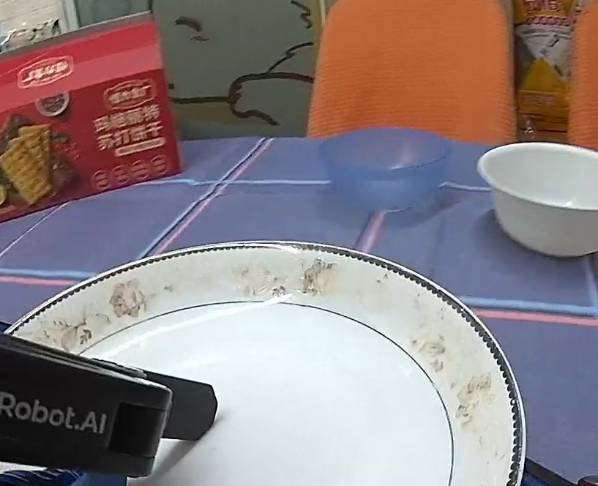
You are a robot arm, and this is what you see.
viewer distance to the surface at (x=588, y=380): 230 mm
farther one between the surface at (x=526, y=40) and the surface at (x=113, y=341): the surface at (x=526, y=40)
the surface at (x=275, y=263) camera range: 191 mm
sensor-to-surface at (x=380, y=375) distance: 159 mm
